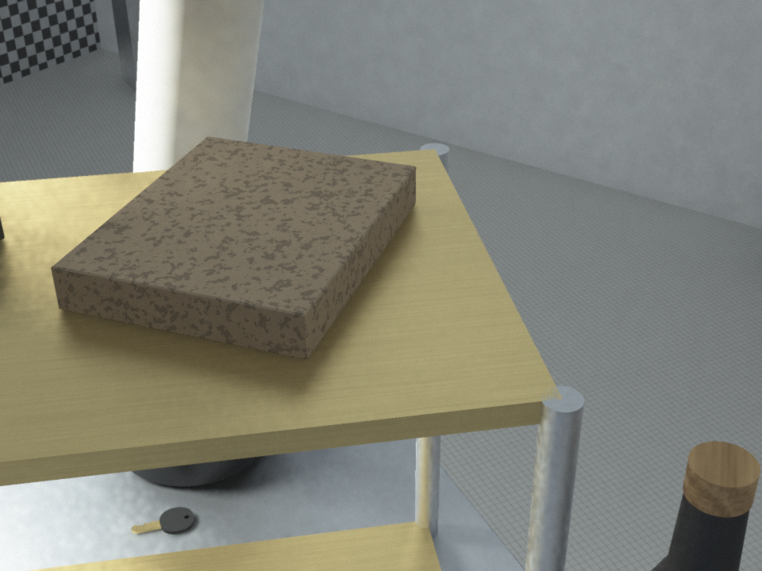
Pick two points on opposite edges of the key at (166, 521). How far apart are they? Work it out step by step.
Real span ≈ 4.9 cm
Endpoints: (131, 528), (193, 517)
Span in pixels = √((193 − 131)² + (528 − 517)²) = 63 px
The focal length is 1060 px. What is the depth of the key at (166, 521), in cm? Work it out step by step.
Depth = focal length × real span ÷ span in pixels = 1060 × 4.9 ÷ 63 = 82.4 cm
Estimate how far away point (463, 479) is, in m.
2.21
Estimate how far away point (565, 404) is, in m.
0.45
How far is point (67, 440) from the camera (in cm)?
42.9
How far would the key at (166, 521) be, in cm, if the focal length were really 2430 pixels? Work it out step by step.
Depth = focal length × real span ÷ span in pixels = 2430 × 4.9 ÷ 63 = 189.0 cm
